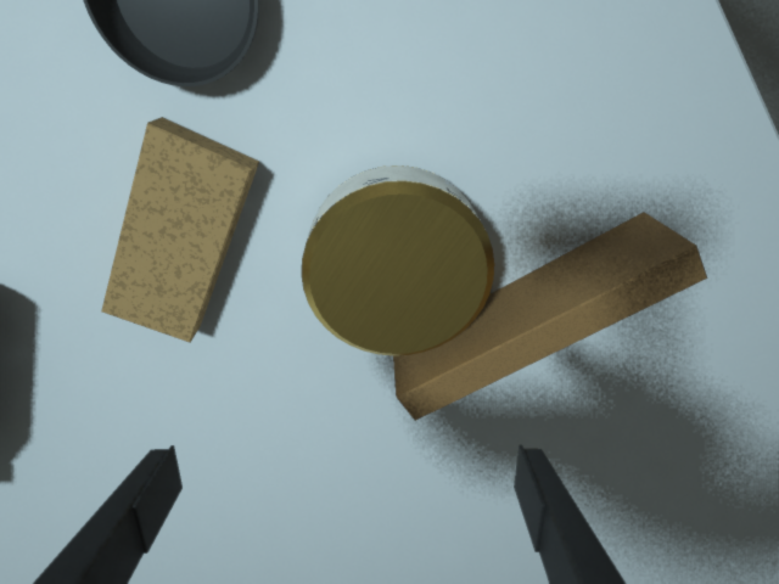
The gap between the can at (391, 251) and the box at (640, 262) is 0.6 cm.
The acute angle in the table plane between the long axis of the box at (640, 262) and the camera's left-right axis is 32 degrees.
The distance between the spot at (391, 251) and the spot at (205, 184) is 8.4 cm.
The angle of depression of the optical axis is 62 degrees.
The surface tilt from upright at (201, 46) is 90 degrees.
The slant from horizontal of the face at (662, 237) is 90 degrees.
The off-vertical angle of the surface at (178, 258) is 90 degrees.
